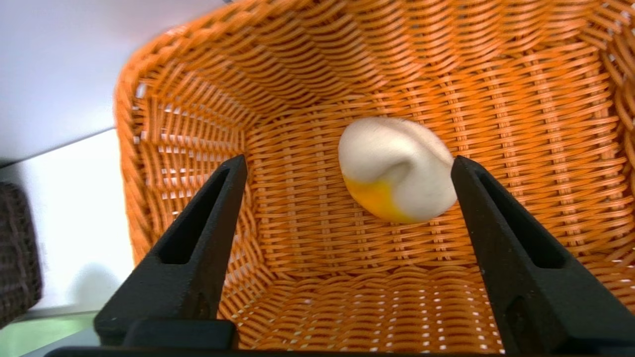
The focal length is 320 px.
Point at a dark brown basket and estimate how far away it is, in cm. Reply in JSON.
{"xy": [21, 278], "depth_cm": 31.9}
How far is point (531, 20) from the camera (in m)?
0.171
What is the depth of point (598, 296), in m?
0.065
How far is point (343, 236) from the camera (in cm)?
22.0
